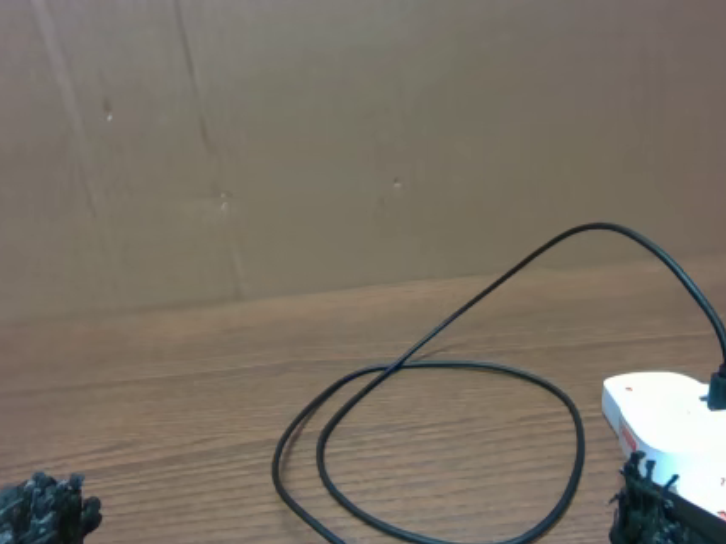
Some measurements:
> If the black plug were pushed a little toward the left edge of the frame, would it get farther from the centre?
no
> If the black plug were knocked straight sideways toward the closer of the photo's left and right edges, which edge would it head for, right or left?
right
